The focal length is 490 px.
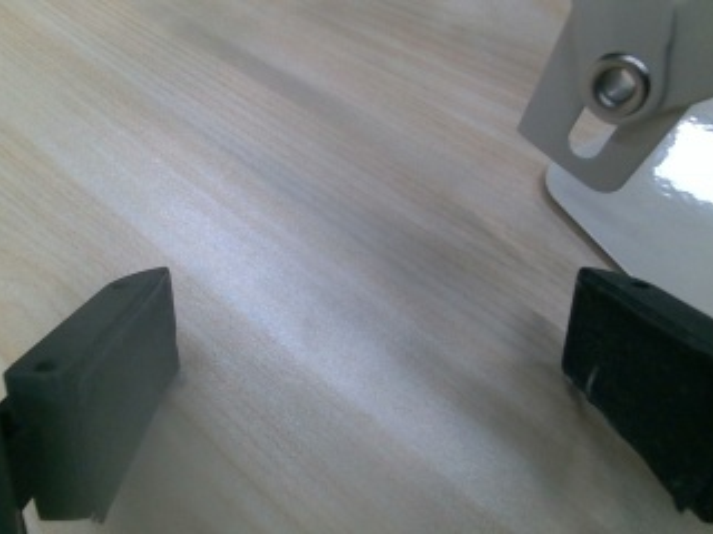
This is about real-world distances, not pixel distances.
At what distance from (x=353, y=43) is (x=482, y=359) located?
105 mm

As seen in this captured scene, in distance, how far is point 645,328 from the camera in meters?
0.073

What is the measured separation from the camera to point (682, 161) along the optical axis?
0.435ft

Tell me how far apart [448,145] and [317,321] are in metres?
0.062

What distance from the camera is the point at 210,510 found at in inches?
3.48

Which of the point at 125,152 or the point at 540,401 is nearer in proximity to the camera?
the point at 540,401

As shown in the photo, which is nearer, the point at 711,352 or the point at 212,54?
the point at 711,352

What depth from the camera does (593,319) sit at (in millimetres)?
83

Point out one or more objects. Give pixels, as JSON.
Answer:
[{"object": "riveted bracket", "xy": [622, 92]}]

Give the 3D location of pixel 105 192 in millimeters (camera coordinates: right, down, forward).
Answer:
(-65, -19, 121)

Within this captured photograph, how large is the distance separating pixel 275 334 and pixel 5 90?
11.4 cm

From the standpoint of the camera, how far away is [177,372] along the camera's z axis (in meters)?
0.100

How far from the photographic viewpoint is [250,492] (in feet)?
0.296

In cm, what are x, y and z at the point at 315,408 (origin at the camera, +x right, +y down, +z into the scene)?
(-0.8, 2.9, 9.8)

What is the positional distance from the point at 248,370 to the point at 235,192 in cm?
4.7

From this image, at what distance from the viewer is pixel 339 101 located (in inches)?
5.48

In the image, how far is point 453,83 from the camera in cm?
14.4

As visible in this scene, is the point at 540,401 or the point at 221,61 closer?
the point at 540,401
